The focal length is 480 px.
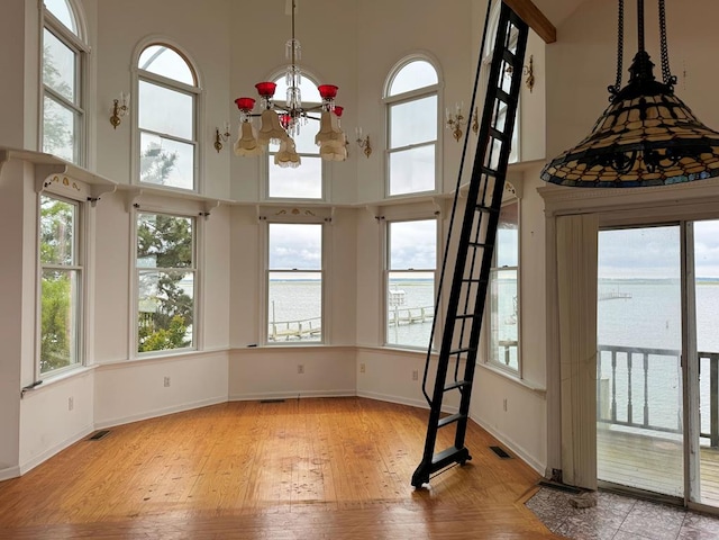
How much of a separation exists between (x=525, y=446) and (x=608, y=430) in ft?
2.82

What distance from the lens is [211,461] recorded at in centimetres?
434

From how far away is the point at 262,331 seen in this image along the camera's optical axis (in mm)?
6527

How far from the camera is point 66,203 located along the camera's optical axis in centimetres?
483

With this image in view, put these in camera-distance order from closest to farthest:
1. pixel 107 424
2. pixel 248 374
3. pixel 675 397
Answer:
pixel 675 397
pixel 107 424
pixel 248 374

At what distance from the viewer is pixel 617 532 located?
310cm

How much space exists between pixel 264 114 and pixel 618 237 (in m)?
2.82

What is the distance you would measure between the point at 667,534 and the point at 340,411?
365cm

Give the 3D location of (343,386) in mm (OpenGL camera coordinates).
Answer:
(-227, -1621, -6703)

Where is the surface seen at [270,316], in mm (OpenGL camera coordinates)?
(-1223, -638, -6582)

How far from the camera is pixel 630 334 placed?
3.60 meters

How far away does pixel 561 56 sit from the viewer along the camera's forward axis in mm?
3902

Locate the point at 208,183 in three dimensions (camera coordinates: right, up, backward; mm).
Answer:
(-1924, 1094, -6121)

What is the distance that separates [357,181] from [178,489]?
4351mm

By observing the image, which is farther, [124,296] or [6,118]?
[124,296]

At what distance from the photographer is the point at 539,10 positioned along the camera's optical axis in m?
3.69

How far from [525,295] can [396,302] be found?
226 cm

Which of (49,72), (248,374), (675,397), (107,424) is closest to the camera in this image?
(675,397)

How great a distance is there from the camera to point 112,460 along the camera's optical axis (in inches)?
172

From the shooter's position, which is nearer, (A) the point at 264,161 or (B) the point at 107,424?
(B) the point at 107,424

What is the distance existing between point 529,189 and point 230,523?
11.9 ft

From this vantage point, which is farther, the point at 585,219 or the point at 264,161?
the point at 264,161

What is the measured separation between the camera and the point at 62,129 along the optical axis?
15.3 ft
